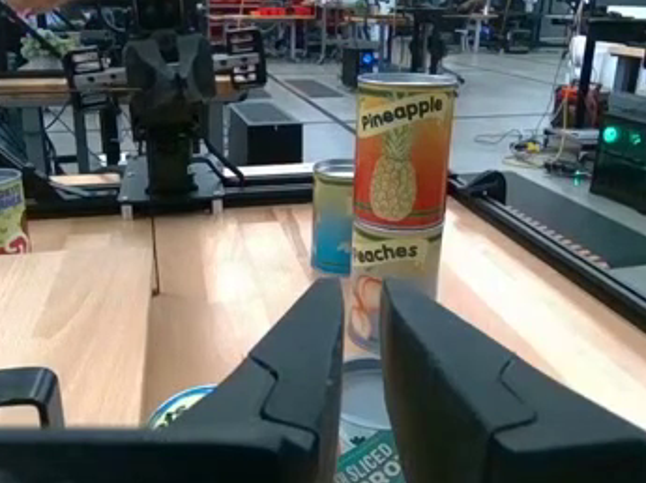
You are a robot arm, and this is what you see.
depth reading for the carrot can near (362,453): 28.2cm
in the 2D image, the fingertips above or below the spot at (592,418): above
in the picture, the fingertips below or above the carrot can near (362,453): above
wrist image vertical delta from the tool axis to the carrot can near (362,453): 15.1cm down
